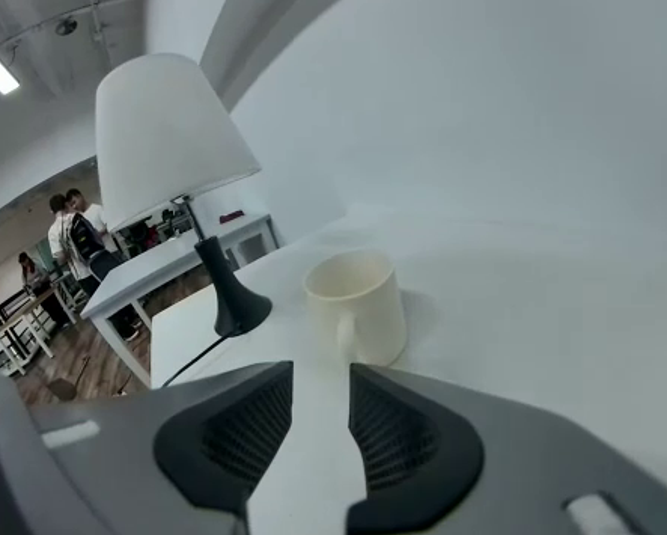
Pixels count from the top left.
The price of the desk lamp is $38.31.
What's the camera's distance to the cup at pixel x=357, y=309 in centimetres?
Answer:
16.8 cm.
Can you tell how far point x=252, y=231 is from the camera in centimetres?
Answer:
108.6 cm.
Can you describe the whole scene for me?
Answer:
A white mug and a lamp with a white shade and a dark base stand on a white surface beside a pale wall, with two dark gripper fingers in the foreground. Behind them on the left is a room with more tables, a wooden floor and a few people.
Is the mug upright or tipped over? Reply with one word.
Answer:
Upright
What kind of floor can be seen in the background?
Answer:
The floor in the background looks like brown wood.
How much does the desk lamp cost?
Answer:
The desk lamp costs $38.31.
